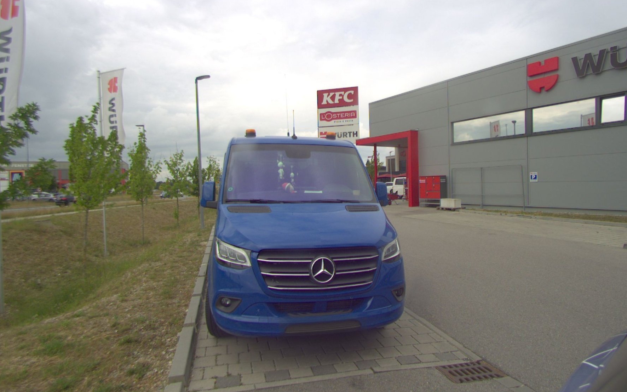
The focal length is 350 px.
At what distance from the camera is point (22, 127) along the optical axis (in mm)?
6739

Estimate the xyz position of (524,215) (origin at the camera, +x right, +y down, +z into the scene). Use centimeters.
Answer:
(798, 69, 1335)

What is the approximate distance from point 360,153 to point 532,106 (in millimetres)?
14426

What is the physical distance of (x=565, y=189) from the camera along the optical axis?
14.6 meters

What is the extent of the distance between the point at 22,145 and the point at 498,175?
17.6m

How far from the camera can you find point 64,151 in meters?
12.0

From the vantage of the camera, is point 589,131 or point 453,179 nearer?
point 589,131

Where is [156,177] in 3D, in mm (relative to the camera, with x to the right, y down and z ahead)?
(-8798, -1009, 19594)

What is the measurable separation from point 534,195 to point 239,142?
50.7ft

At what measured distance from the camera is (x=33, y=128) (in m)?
6.86

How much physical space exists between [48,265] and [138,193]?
670 centimetres

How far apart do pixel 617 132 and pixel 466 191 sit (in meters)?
6.56

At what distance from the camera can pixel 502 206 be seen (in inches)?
662

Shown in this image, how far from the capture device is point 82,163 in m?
11.7

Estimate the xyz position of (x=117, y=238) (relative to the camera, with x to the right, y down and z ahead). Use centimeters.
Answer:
(-1054, 222, 1891)

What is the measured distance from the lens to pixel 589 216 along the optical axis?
11634 mm

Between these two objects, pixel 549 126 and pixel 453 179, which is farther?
pixel 453 179

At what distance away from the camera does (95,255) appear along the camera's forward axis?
50.2ft

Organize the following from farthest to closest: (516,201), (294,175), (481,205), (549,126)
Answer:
(481,205) → (516,201) → (549,126) → (294,175)

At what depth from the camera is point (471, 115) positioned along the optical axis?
58.2ft

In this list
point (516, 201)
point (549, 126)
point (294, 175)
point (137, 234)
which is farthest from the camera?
point (137, 234)

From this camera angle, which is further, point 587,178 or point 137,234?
point 137,234

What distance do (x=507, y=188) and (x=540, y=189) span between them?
55.1 inches
